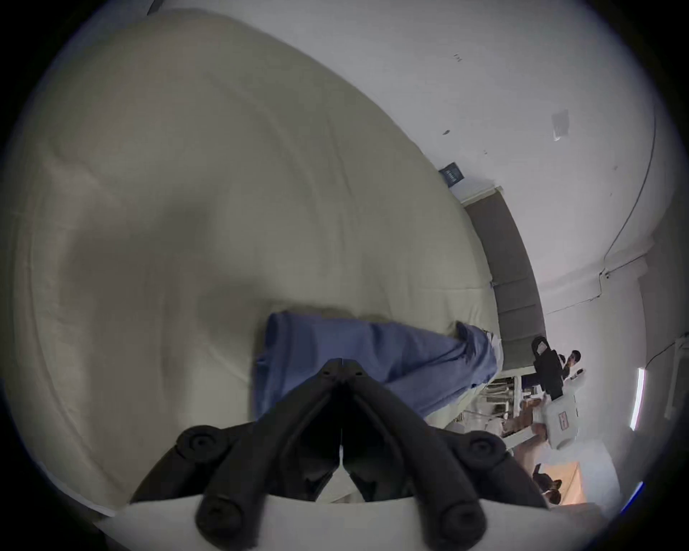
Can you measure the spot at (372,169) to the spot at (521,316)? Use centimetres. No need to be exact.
Close to 109 centimetres.

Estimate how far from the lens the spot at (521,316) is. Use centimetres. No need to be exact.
Close to 81 centimetres.

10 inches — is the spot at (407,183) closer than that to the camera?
no

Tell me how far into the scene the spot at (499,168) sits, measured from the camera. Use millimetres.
960 millimetres from the camera.

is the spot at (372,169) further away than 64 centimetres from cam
no

